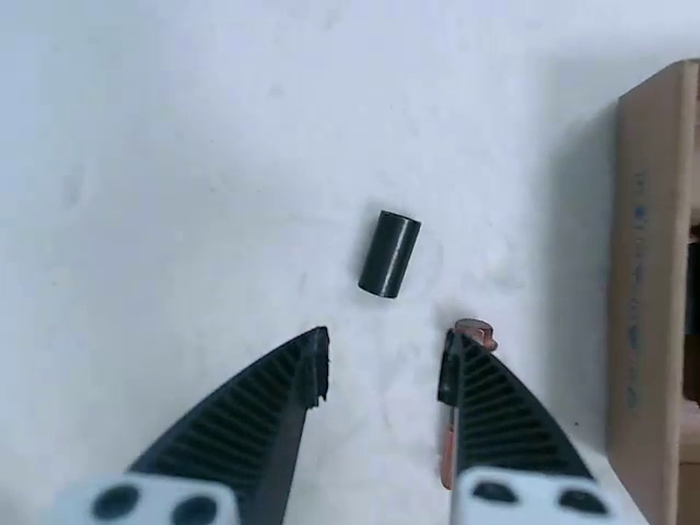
[request] I need to know which of point (92, 362) and point (633, 317) is farther from the camera. Reply in plain English.
[reply] Looking at point (92, 362) and point (633, 317), the one further back is point (92, 362).
[request] Calculate the distance from point (294, 20) to point (633, 317). (Unit: centimetres) Reply in plain English.
[reply] Point (294, 20) and point (633, 317) sit about 18.2 cm from each other.
[request] From the camera, how far is point (54, 35) (centimetres)? Reply in plain English.
[reply] The distance between the lens and point (54, 35) is 23.7 cm.
[request] Say how far point (44, 427) is from point (92, 362). (Unit: centimetres) Reply in plain English.
[reply] Measured in 3D, the distance from point (44, 427) to point (92, 362) is 4.5 cm.
[request] what depth is point (294, 20) at
(Unit: centimetres) Reply in plain English.
[reply] In this image, the depth of point (294, 20) is roughly 21.5 cm.
[request] Could you estimate how far point (73, 276) is from the camera (centimetres)? Reply in plain English.
[reply] The estimated depth of point (73, 276) from the camera is 24.2 cm.
